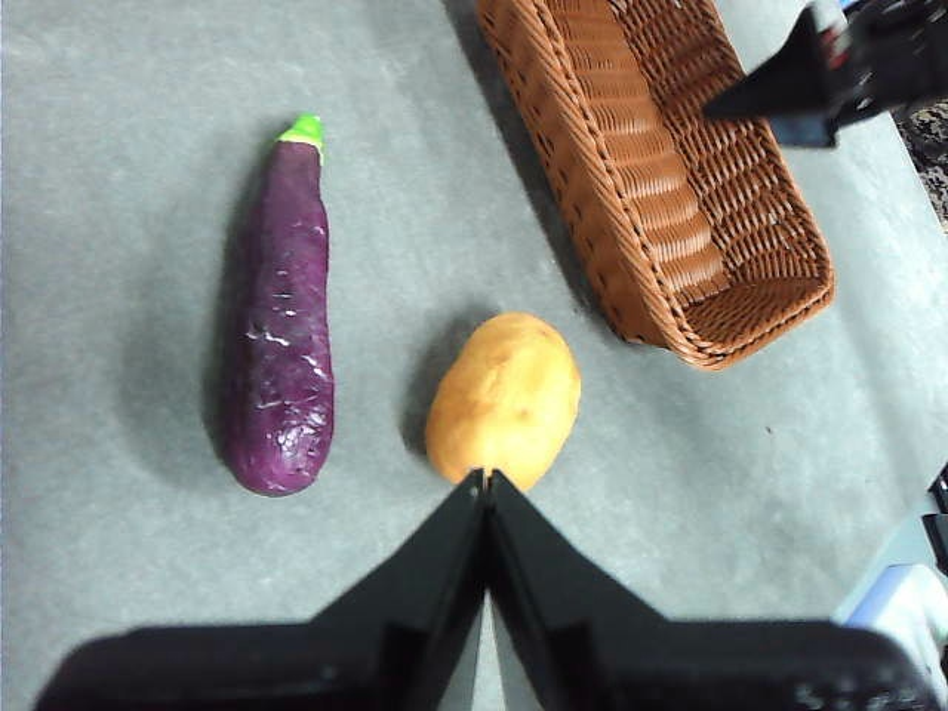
1. How far must the jaws travel forward to reach the level of the purple eggplant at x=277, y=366, in meters? A rough figure will do. Answer in a sentence.
Measured along the approach axis, the fingertips are short of the purple eggplant by 0.10 m.
2. The gripper must shift which way to line up with the purple eggplant, left or right? Answer in a sentence.
The lateral correction needed for the purple eggplant is to the left.
3. how much further does the gripper need to advance to be level with the brown wicker basket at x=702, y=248
Measure in meters. A rough figure will do. Answer in a sentence.
Looking down the gripper's axis, the fingertips are behind the brown wicker basket by 0.34 m.
4. Distance from the jaw tips to the potato at x=505, y=406 along the approach axis, in meters? A rough figure will do. Answer in a sentence.
The forward offset of the potato at x=505, y=406 from the gripper's fingertips along the gripper's pointing direction is 0.13 m.
5. is the brown wicker basket left of the jaws
Yes or no?
No.
6. Does the hand's line of travel pass the potato at x=505, y=406 at a distance of 0.03 m or less? Yes or no?
No.
